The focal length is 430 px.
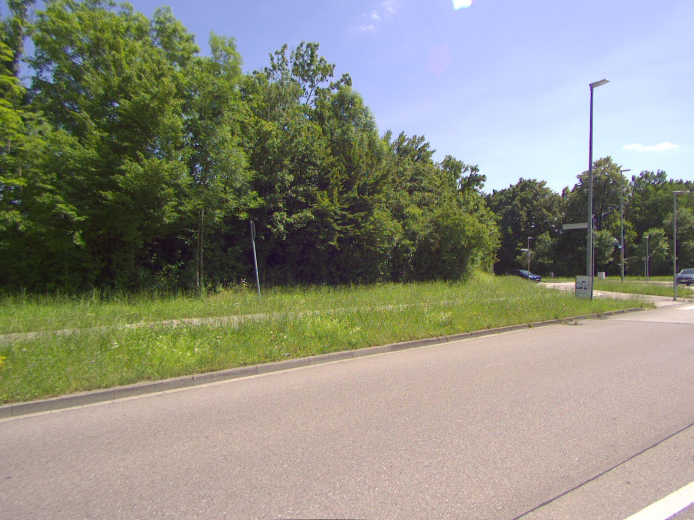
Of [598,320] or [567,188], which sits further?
[567,188]

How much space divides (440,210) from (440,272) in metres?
4.38

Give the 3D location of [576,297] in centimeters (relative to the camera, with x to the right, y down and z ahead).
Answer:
(874, 139, 1683)

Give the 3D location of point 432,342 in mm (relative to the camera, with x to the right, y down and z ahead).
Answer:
(1785, 1669, 9104)

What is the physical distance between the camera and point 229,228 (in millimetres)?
20988

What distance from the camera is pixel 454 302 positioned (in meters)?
13.3

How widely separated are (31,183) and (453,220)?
1973 cm

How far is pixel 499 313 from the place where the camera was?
1229 centimetres

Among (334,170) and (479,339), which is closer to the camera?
(479,339)

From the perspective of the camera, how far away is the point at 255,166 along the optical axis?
19.6 metres

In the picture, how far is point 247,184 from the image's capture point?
58.8 ft

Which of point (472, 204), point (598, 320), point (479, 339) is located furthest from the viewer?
point (472, 204)

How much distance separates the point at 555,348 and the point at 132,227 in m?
13.3

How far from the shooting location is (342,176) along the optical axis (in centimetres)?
2095

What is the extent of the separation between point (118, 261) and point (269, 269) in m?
6.39

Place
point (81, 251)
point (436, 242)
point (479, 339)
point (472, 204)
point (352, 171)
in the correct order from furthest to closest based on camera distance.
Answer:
1. point (472, 204)
2. point (436, 242)
3. point (352, 171)
4. point (81, 251)
5. point (479, 339)

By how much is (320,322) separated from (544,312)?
840 cm

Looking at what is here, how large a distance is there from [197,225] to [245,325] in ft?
34.4

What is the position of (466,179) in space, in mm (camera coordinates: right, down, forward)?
(9168, -5980, 33476)

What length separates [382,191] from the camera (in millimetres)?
24455

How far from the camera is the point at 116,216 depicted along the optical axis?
14778 mm

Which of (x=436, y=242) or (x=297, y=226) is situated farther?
(x=436, y=242)

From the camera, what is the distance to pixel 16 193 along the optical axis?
618 inches
